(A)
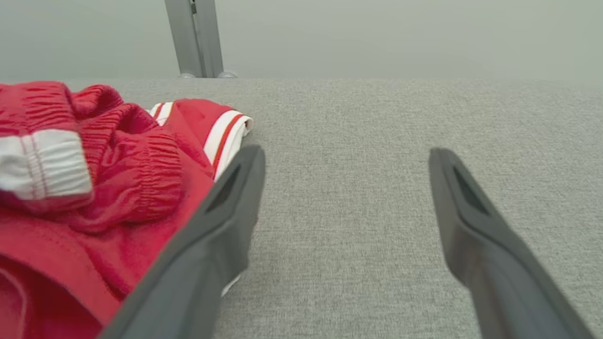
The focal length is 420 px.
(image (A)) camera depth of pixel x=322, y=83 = 16.1 inches
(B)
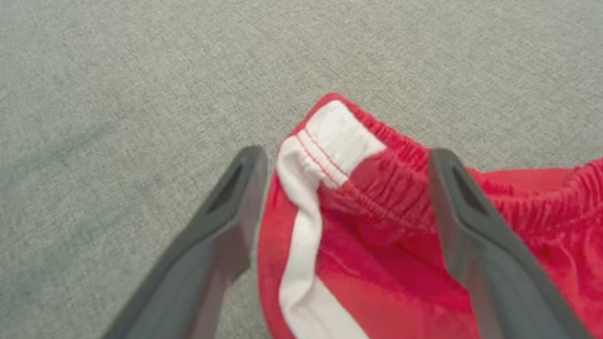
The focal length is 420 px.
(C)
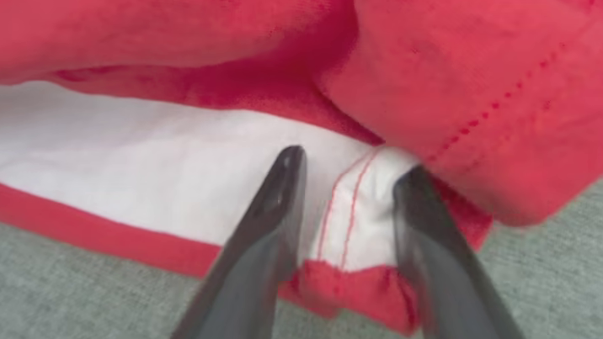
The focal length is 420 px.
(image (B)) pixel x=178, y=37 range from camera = 9.8 inches
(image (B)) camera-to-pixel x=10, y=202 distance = 7.8 inches
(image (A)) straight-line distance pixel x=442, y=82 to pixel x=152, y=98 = 11.1 inches
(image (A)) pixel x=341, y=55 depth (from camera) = 27.7 inches
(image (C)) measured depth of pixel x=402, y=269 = 3.3 inches
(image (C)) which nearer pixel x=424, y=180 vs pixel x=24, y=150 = pixel x=424, y=180
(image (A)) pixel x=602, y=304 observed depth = 8.1 inches
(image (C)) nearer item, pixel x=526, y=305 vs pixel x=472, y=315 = pixel x=472, y=315
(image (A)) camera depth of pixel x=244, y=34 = 27.1 inches
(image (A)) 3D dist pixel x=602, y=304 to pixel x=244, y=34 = 24.3 inches
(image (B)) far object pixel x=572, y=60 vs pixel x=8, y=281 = pixel x=572, y=60
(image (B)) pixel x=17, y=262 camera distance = 7.1 inches
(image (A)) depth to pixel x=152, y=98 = 15.1 inches
